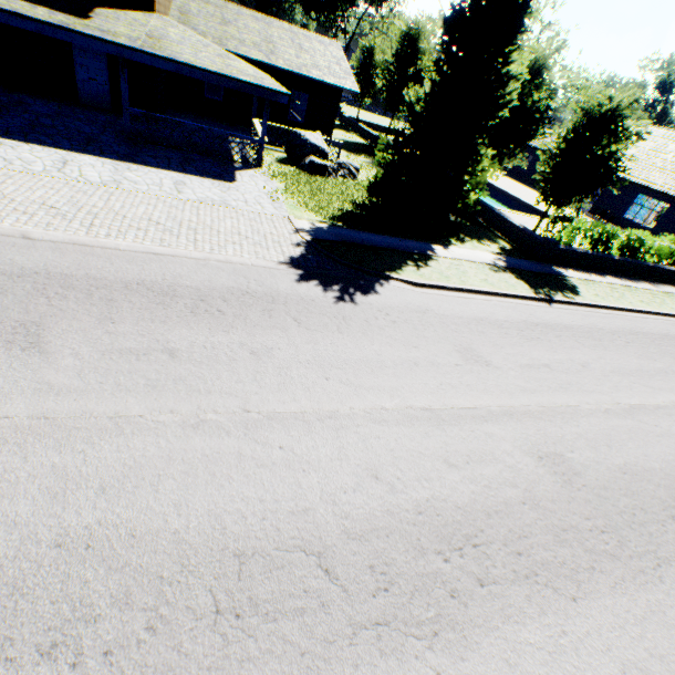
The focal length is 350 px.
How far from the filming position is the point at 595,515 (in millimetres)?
5205

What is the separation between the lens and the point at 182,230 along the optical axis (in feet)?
28.3

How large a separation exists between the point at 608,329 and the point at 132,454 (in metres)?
13.2

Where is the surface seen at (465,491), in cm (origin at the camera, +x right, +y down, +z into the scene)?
(176, 214, 489)

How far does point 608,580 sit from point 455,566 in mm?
2104

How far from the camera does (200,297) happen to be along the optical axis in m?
6.76

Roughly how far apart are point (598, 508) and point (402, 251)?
837 centimetres

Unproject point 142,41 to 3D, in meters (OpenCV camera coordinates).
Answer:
(-6.68, -10.11, 12.10)

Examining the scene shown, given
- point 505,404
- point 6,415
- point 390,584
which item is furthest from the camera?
point 505,404

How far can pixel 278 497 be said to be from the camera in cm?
411

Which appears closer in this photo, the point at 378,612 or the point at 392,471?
the point at 378,612

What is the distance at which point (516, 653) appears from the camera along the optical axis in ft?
11.6

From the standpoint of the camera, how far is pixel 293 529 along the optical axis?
3.88m

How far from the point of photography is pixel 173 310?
20.5 ft

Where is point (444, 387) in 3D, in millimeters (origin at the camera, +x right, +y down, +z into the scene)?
(1984, 943, 6601)

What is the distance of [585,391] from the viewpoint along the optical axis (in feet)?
25.9

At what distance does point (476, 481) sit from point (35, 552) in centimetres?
508

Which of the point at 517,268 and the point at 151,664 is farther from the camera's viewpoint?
the point at 517,268

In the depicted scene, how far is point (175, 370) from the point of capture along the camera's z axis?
5190mm

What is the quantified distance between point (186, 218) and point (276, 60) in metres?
16.4

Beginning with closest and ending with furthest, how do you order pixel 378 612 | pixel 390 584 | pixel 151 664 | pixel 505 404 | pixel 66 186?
pixel 151 664
pixel 378 612
pixel 390 584
pixel 505 404
pixel 66 186

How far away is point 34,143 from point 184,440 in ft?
39.7

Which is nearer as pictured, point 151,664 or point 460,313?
point 151,664
